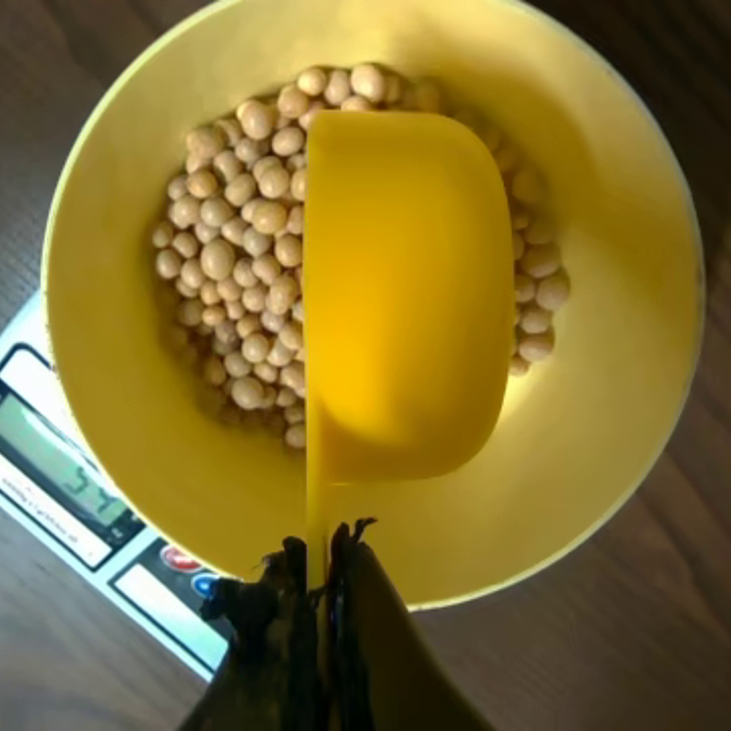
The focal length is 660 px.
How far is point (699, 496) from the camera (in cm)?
20.9
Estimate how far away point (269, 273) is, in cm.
14.6
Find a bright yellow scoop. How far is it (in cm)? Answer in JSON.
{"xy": [411, 344], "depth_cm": 9.1}
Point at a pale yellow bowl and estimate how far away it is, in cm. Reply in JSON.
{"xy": [478, 526], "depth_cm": 14.3}
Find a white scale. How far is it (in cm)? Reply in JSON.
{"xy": [9, 437], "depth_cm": 21.1}
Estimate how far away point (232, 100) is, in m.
0.130
